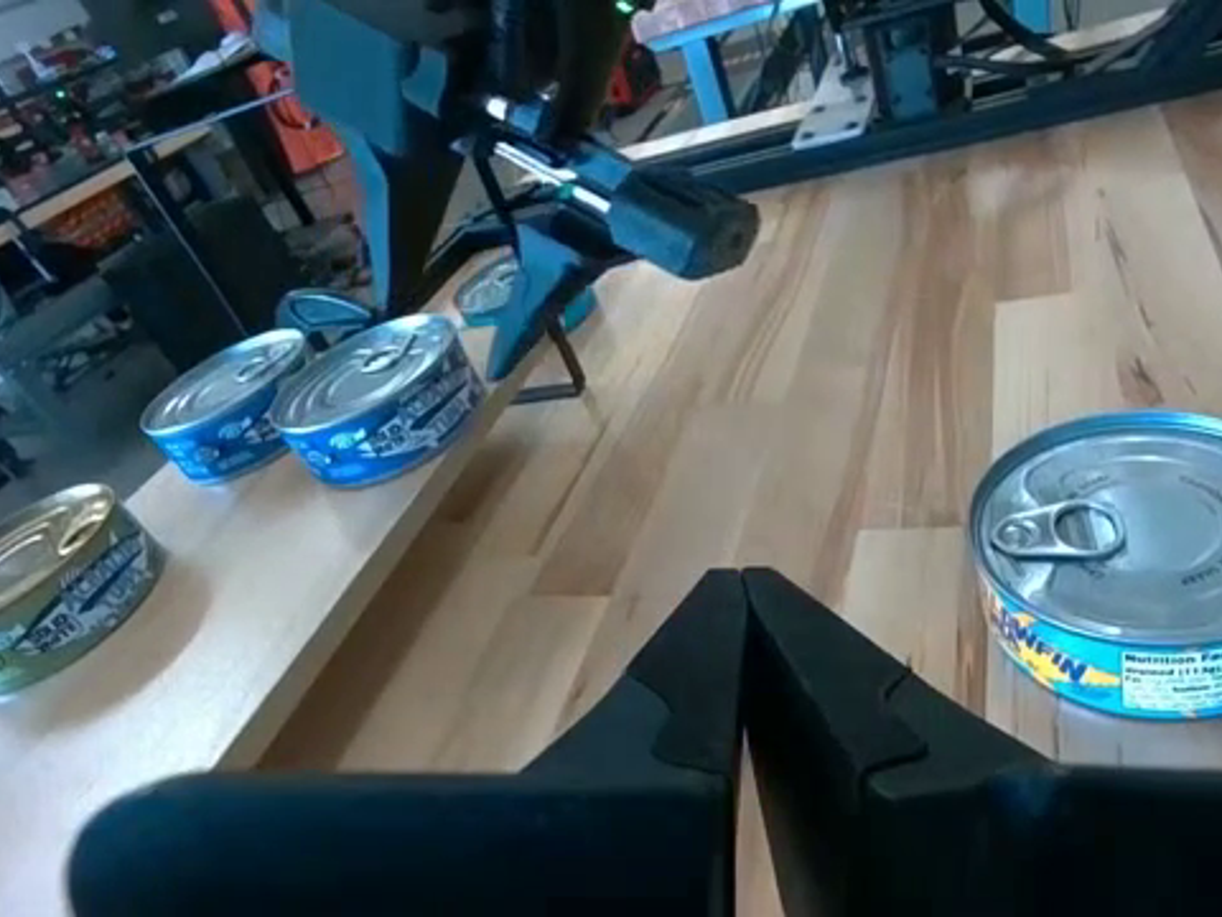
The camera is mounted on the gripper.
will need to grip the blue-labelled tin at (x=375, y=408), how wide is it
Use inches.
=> Approx. 3.1 in.
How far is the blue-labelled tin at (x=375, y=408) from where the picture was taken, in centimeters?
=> Approx. 32.5 cm.
